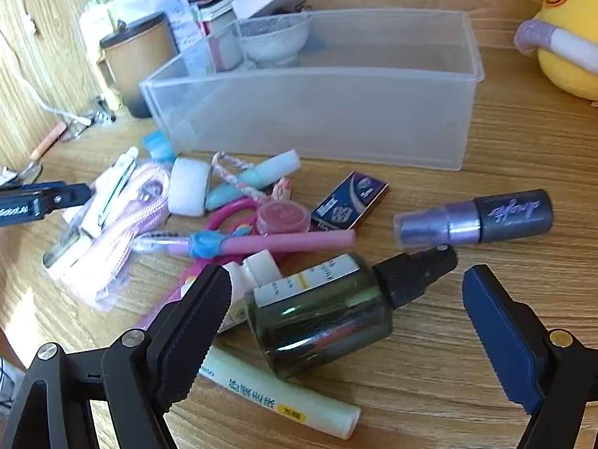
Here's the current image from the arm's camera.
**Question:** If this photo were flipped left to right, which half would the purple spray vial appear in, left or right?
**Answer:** left

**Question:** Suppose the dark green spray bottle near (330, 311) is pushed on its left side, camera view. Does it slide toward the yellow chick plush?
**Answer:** yes

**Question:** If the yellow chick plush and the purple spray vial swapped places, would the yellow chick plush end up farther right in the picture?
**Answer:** no

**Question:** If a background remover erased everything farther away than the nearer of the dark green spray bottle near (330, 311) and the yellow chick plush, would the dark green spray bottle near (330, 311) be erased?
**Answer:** no

